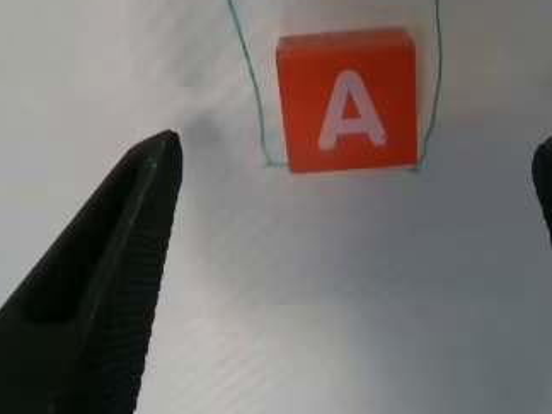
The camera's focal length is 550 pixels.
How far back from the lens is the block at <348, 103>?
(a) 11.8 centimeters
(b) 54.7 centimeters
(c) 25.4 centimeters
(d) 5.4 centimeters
a
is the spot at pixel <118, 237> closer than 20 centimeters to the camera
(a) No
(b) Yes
b
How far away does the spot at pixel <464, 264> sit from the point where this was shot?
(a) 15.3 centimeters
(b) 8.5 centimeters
a
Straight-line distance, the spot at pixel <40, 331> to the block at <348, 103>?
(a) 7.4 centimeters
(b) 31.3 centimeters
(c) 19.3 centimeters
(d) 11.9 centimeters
a
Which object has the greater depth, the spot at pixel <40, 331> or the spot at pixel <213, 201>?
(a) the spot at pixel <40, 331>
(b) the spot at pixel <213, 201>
b
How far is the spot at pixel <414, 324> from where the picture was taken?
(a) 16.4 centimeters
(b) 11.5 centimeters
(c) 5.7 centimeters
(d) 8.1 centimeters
a
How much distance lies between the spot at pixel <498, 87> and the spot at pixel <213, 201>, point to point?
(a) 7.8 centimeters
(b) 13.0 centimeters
a
